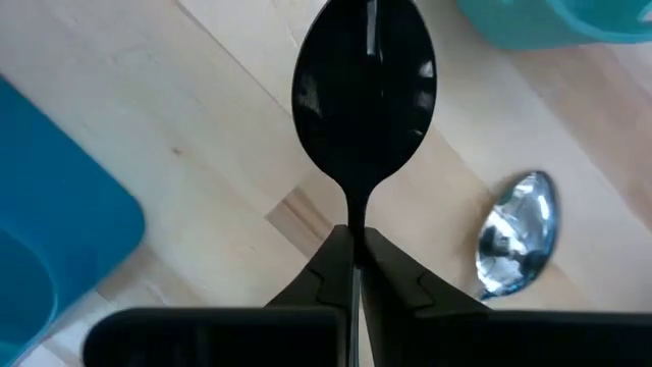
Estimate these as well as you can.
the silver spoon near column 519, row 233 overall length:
5.9cm
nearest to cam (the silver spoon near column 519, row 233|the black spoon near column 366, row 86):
the black spoon
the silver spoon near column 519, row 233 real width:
3.6cm
